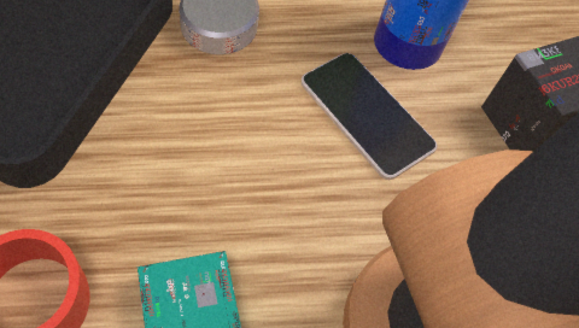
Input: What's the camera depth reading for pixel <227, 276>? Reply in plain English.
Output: It's 50.4cm away.
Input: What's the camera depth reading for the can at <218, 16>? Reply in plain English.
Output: It's 63.0cm away.
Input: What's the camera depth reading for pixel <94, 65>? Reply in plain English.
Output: It's 62.2cm away.
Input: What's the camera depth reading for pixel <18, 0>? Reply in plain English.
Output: It's 65.4cm away.
